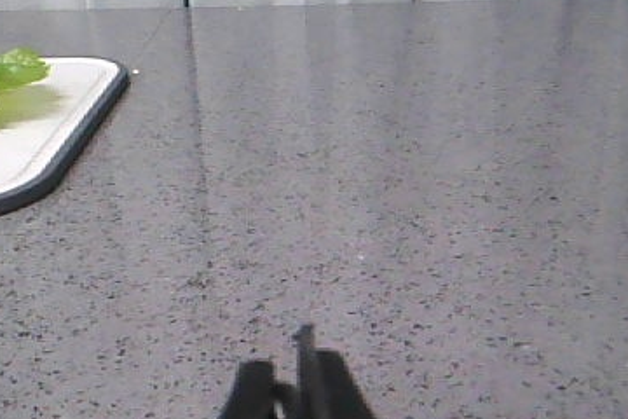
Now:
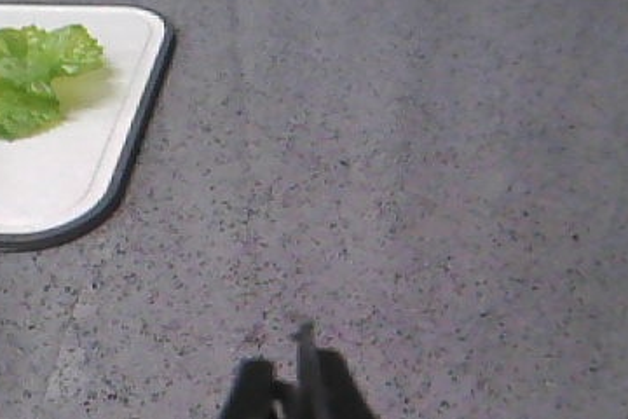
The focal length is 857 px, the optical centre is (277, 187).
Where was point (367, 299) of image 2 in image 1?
[327, 249]
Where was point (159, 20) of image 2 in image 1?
[113, 64]
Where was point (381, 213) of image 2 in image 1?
[341, 188]
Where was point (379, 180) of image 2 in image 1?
[339, 166]
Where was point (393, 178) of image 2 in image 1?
[354, 164]
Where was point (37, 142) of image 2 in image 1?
out of view
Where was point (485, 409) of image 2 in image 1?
[467, 330]
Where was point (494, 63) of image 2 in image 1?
[456, 88]
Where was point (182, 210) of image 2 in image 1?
[123, 192]
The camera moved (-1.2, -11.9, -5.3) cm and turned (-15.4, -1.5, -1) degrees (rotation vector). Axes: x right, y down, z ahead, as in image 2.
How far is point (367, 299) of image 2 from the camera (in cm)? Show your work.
Match in image 1: (327, 249)
Lens distortion: small
With the camera's turn undone = (327, 249) rotated by (15.4, 1.5, 1) degrees = (352, 17)
Disparity in y = 17 − 299 = -282 px
Pixels from centre = 17 − 187 = -170 px
Depth = (focal length × move down − pixels from centre × move ahead) ÷ disparity = (857 × (-11.9) − (-170) × (-5.3)) ÷ (-282) = (-10198.3 − 901) ÷ (-282) = -11099.3 ÷ (-282) = 39.4 cm
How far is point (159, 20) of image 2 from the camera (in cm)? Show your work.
Match in image 1: (113, 64)
Lens distortion: small
With the camera's turn undone = (113, 64) rotated by (15.4, 1.5, 1) degrees = (129, -189)
Disparity in y = -189 − 20 = -209 px
Pixels from centre = -189 − 187 = -376 px
Depth = (focal length × move down − pixels from centre × move ahead) ÷ disparity = (857 × (-11.9) − (-376) × (-5.3)) ÷ (-209) = (-10198.3 − 1992.8) ÷ (-209) = -12191.1 ÷ (-209) = 58.3 cm
